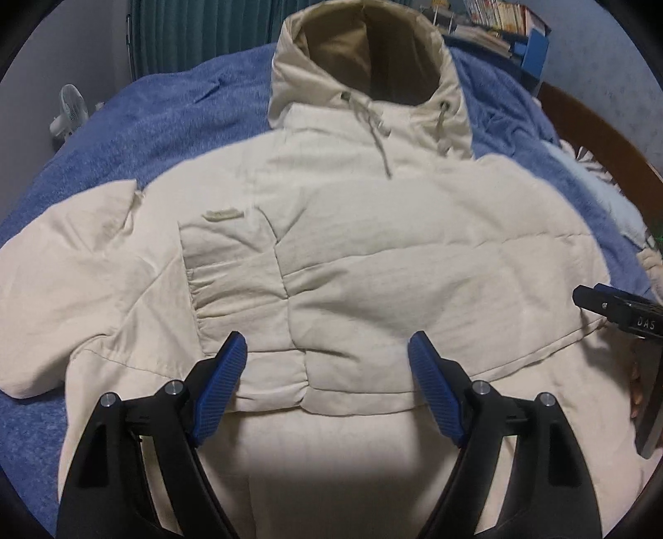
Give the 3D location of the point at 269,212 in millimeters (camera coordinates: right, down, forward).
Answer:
(-33, -33, 135)

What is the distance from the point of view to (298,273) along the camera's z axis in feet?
0.396

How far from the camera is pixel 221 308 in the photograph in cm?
11.5

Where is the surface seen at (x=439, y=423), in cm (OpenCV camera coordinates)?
(3.8, 5.1, 6.9)

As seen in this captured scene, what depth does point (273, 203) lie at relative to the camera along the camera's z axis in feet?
0.459

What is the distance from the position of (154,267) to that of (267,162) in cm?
12.8

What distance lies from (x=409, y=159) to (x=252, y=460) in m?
0.273

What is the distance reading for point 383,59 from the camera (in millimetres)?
290

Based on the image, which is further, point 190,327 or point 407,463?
point 190,327

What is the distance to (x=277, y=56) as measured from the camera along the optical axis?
0.243 m

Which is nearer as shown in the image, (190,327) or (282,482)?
(282,482)

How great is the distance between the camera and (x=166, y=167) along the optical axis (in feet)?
0.764

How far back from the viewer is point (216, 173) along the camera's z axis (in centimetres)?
20.1

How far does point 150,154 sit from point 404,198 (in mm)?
307

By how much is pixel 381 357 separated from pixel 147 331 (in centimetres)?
11.8

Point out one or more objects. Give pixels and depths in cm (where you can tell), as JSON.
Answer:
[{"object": "blue box", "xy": [534, 54]}, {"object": "blue blanket", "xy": [165, 111]}, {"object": "cream quilted hooded jacket", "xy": [373, 257], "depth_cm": 12.4}, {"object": "small white fan", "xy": [70, 110]}, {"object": "gathered cuff", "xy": [232, 290], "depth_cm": 11.6}]

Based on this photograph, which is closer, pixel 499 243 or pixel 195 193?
pixel 499 243

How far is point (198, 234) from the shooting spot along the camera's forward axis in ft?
0.399
